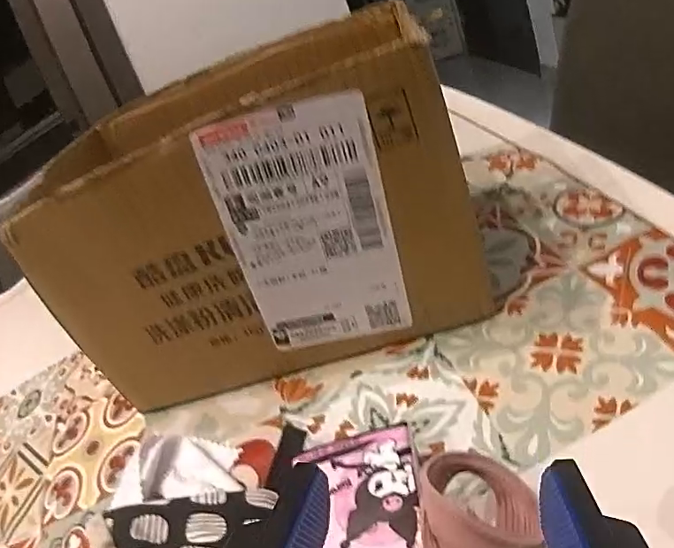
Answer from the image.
3D distance between the point at (497,98) and the point at (492,12) = 724 mm
the point at (188,135)/the point at (497,98) farther from lens = the point at (497,98)
camera range to the point at (492,12) = 2874 mm
the point at (241,415) observed depth = 289 mm
more distant: the point at (162,8) or the point at (360,504) = the point at (162,8)
the point at (331,520) range from camera = 184 mm
real distance the point at (241,415) to the point at (162,8) = 1300 mm
estimated 3D distance, the point at (360,504) to the point at (331,520) = 12 mm
